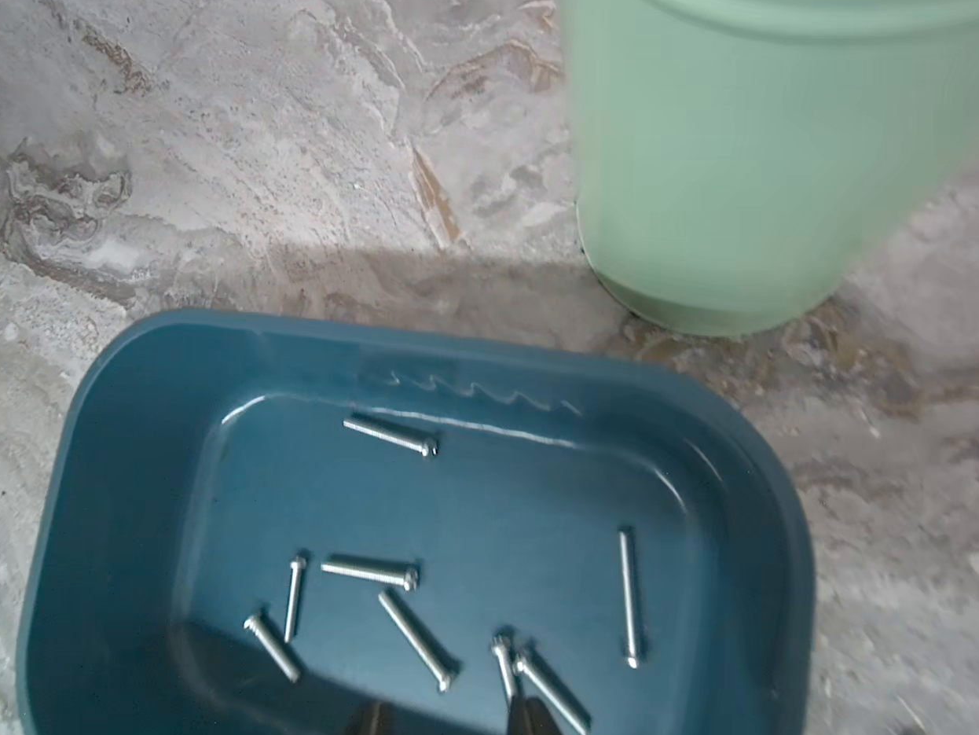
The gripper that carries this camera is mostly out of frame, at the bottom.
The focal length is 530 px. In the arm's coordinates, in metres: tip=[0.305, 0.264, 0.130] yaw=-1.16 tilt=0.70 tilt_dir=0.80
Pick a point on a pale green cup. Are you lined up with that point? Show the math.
Pale green cup: pixel (750, 148)
Spot straight below the gripper: (548, 620)
Offset right in the image ~ 0.057 m
Offset up in the image ~ 0.102 m
Image right, in the arm's axes = (cos(yaw), sin(yaw)) = (cos(-1.16), sin(-1.16)) = (0.399, -0.917)
Image up, in the arm's axes = (-sin(yaw), cos(yaw)) = (0.917, 0.399)
Move = offset right * image right + offset up * image up = 0.057 * (0.399, -0.917) + 0.102 * (0.917, 0.399) = (0.116, -0.012) m
New position = tip + move = (0.305, 0.264) + (0.116, -0.012) = (0.421, 0.252) m
Distance to move = sqrt(0.116**2 + (-0.012)**2) = 0.117 m
Lined up (within 0.02 m)? 0.117 >= 0.02, so no
